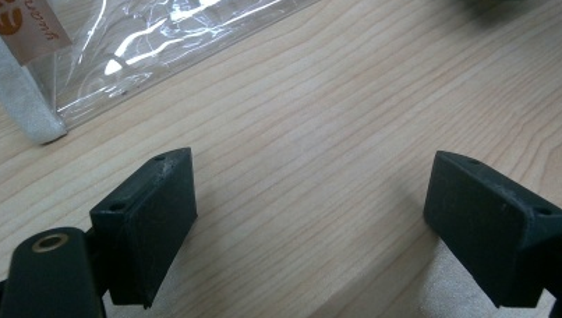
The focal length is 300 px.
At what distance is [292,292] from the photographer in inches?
3.63

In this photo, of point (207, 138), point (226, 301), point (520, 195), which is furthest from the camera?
point (207, 138)

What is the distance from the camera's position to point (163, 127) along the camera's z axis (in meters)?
0.119

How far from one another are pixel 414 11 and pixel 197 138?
0.121 m

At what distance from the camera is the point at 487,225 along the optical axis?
6.8 centimetres

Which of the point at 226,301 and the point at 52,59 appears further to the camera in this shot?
the point at 52,59

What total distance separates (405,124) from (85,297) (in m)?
0.112

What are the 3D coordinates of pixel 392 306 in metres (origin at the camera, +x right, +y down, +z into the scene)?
(0.033, 0.044, 0.090)

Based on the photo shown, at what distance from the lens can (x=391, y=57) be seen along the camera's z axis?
0.133 metres

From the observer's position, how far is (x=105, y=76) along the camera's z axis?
0.428 ft

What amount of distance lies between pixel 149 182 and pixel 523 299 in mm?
85

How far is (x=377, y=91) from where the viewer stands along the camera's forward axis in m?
0.125

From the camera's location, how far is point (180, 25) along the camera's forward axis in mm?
144

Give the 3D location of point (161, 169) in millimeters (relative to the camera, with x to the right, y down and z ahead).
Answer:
(-29, 3, 74)

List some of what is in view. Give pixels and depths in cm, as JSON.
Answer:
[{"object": "small tan label", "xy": [18, 23], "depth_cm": 9.0}]

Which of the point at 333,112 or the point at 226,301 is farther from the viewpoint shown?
the point at 333,112

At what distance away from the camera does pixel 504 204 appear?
2.45 inches
